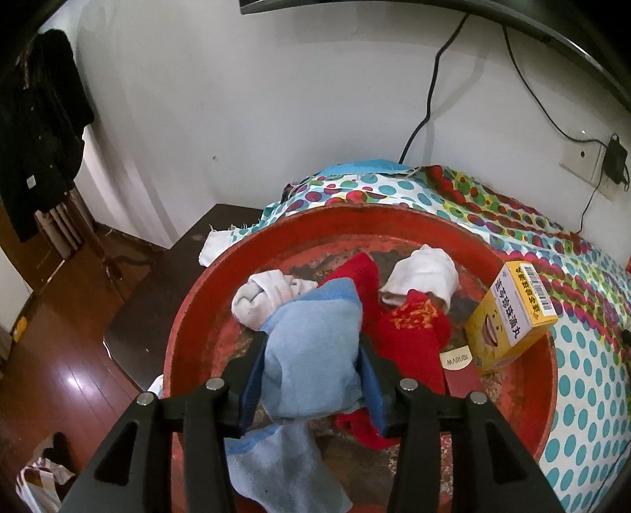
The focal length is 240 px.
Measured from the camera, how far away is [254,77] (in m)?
0.343

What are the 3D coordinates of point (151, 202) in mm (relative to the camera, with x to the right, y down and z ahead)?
(-688, -300, 849)

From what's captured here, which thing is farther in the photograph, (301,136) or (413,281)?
(301,136)

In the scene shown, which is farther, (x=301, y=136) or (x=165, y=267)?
(x=165, y=267)

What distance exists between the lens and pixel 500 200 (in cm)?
30.7

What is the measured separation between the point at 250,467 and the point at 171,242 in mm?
1143

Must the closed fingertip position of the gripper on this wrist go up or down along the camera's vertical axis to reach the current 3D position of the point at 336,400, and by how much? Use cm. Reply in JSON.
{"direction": "down", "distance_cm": 1.8}

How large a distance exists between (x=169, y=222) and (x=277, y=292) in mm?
943

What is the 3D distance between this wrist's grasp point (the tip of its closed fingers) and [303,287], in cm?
7.9

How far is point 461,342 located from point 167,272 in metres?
0.555

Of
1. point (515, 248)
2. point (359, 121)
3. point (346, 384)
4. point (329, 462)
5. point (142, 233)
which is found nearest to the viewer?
point (346, 384)

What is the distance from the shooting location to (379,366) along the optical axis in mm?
85

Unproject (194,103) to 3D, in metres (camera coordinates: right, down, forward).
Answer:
(-0.281, -0.406, 0.428)

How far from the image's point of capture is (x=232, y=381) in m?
0.076

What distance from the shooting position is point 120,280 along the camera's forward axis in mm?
1012

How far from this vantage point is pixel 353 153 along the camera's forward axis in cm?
40.0

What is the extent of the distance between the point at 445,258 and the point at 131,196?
1.282m

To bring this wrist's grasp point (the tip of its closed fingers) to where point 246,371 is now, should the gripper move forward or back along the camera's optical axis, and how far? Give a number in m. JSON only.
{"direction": "back", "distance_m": 0.049}

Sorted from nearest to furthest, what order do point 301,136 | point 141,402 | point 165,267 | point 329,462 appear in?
point 141,402
point 329,462
point 301,136
point 165,267

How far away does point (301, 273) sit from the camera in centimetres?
24.9

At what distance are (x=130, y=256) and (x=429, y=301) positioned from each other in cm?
158.7

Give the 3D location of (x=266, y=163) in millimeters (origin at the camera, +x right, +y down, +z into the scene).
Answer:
(-101, -241, 498)

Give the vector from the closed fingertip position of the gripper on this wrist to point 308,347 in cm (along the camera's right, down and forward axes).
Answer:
(-0.1, -0.4, -3.6)

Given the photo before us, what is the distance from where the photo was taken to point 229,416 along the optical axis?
6.2 centimetres

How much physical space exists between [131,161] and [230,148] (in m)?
0.593

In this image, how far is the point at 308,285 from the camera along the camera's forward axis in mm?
209

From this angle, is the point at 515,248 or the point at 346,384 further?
the point at 515,248
